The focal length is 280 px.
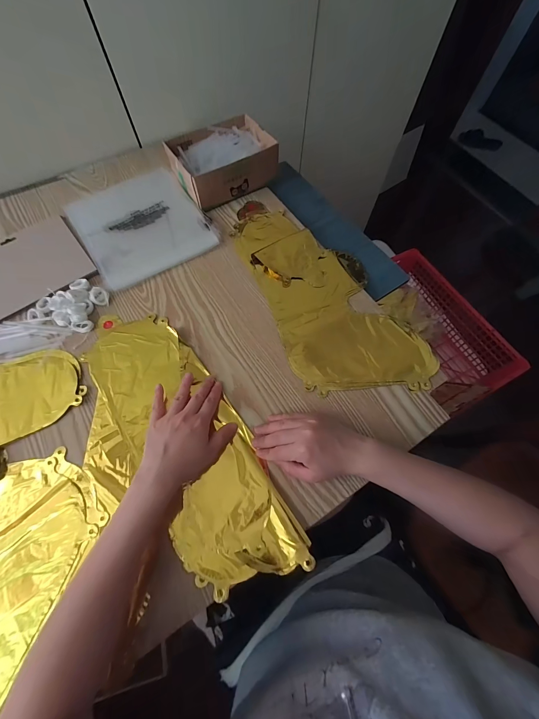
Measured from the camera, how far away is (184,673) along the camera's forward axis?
2.271 ft

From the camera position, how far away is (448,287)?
0.828 m

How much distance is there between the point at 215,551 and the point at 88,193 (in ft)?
2.239

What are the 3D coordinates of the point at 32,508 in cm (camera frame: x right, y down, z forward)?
(-29.3, 18.5, 34.7)

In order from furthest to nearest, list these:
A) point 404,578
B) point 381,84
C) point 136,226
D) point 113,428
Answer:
point 381,84 → point 136,226 → point 404,578 → point 113,428

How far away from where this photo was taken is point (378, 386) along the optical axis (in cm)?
41.8

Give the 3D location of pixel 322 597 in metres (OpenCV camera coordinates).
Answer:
(0.064, 0.285, 0.336)

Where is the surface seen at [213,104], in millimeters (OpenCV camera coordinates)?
(-165, -758, 833)

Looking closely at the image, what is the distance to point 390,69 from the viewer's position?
1054mm

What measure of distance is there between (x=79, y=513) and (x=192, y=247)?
0.440m

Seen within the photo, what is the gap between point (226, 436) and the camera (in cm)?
37.3

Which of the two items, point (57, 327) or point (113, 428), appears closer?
point (113, 428)

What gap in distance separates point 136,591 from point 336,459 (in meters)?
0.274

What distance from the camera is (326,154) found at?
144.0cm

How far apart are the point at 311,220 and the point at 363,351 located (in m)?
0.292

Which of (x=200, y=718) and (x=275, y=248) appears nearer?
(x=275, y=248)

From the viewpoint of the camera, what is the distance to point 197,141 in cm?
54.8

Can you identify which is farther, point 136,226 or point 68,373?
point 136,226

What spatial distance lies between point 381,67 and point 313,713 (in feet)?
5.564

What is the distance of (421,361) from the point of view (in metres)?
0.437

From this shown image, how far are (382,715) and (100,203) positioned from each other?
779mm

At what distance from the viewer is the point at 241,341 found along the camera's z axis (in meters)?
0.447

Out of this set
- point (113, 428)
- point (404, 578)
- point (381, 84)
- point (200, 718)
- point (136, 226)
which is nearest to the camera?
point (113, 428)
